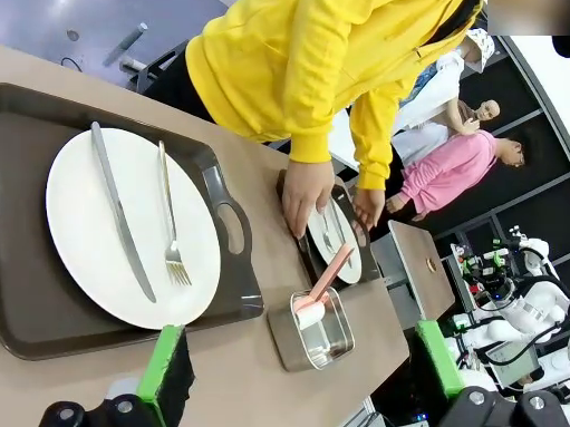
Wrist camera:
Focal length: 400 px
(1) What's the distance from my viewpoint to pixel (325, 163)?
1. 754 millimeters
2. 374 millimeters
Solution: 1. 754 millimeters
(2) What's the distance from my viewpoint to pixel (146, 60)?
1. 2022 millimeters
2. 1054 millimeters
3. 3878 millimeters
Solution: 1. 2022 millimeters
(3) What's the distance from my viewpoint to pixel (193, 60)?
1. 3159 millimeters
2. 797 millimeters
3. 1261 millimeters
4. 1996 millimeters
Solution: 2. 797 millimeters
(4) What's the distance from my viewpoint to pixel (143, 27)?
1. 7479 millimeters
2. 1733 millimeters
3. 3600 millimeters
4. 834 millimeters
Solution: 2. 1733 millimeters
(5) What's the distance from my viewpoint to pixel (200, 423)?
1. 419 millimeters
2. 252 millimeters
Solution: 1. 419 millimeters
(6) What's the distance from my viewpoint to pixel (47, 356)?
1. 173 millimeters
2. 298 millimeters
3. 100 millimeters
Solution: 2. 298 millimeters
